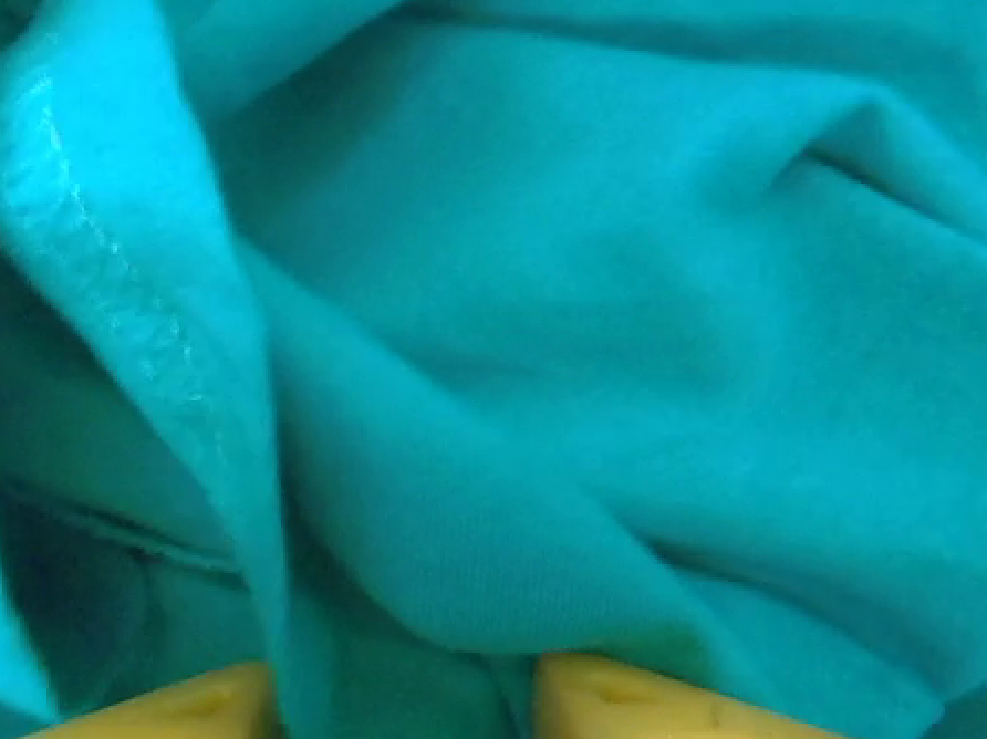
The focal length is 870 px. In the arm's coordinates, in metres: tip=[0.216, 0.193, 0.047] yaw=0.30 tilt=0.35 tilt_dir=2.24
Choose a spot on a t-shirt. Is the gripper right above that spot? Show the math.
T-shirt: at (423, 726)
Going straight down, the gripper lands at: (413, 697)
Error right in the image: about 0.001 m
Error up in the image: about -0.003 m
Image right, in the arm's axes = (cos(yaw), sin(yaw)) = (cos(0.30), sin(0.30)) = (0.955, 0.296)
Image up, in the arm's axes = (-sin(yaw), cos(yaw)) = (-0.296, 0.955)
Move = error right * image right + error up * image up = 0.001 * (0.955, 0.296) + (-0.003) * (-0.296, 0.955) = (0.002, -0.003) m
New position = tip + move = (0.216, 0.193) + (0.002, -0.003) = (0.218, 0.190) m
Length of the move = sqrt(0.002^2 + (-0.003)^2) = 0.004 m
Lined up (within 0.02 m)? 0.004 < 0.02, so yes
